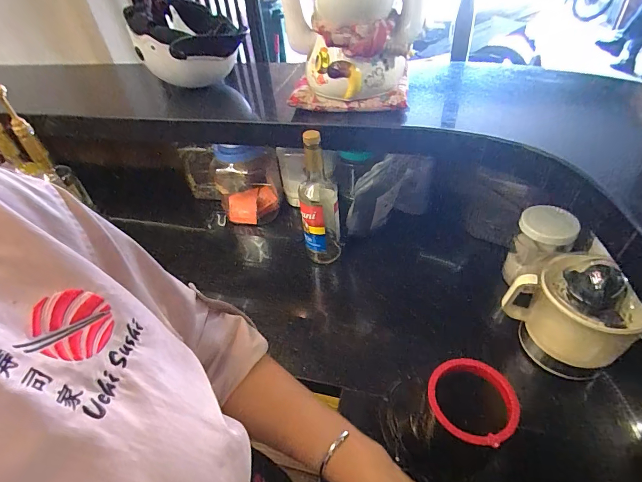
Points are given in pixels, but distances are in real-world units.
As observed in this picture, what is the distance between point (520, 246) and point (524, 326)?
6.37 inches

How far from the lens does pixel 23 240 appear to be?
0.185 metres

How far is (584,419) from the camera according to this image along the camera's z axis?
562mm

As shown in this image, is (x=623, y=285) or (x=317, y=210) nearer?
(x=623, y=285)

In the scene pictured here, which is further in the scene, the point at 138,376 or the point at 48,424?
the point at 138,376

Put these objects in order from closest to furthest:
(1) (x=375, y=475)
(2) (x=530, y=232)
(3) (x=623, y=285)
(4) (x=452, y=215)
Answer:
(1) (x=375, y=475)
(3) (x=623, y=285)
(2) (x=530, y=232)
(4) (x=452, y=215)

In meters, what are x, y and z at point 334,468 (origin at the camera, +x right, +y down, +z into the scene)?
(0.012, 0.210, 0.332)

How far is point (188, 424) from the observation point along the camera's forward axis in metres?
0.195

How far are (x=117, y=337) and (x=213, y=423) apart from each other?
0.240ft

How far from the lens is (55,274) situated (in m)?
0.190

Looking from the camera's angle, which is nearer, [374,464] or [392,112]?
[374,464]

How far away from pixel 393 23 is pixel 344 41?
3.60 inches

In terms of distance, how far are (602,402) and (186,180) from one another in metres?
1.051

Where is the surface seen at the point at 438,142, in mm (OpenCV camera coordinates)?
(203, -170, 625)

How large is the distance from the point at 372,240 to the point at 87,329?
2.379ft

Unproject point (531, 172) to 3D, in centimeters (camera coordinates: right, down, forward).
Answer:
(37.6, -12.2, 64.4)

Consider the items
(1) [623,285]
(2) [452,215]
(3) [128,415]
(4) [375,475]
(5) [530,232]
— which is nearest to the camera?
(3) [128,415]

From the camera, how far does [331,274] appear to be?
0.965 meters

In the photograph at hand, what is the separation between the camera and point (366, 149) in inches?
26.56

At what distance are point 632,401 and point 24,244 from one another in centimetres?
74.8

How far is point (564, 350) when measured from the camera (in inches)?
23.16

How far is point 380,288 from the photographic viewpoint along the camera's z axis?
37.62 inches

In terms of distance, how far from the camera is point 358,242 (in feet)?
2.899
